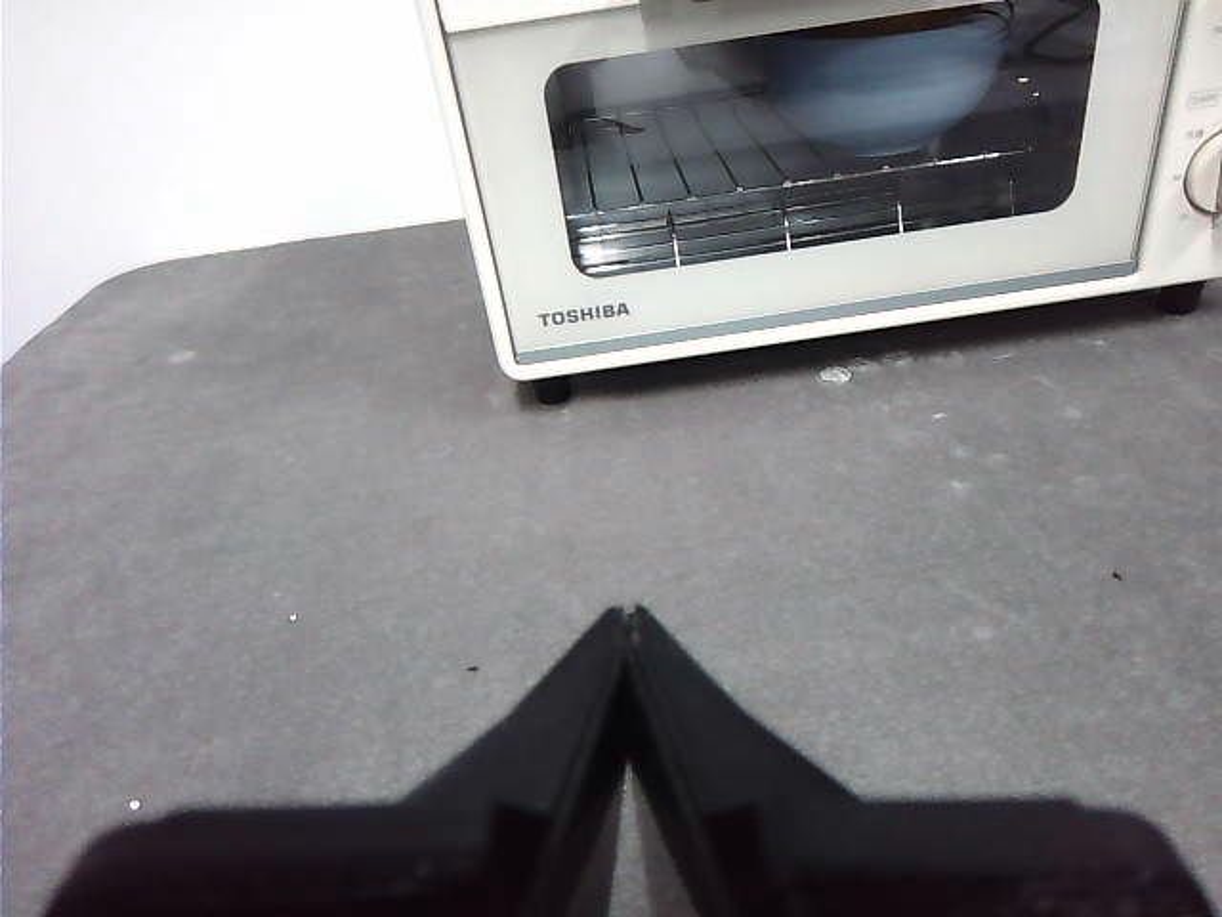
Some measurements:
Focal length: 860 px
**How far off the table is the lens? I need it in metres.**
0.209 metres.

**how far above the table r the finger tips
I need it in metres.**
0.117 metres.

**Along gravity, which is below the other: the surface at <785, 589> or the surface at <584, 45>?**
The surface at <785, 589>.

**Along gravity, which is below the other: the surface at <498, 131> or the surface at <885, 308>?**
The surface at <885, 308>.

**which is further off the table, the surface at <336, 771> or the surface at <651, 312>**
The surface at <651, 312>.

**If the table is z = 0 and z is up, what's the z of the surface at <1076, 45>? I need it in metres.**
0.136 metres.

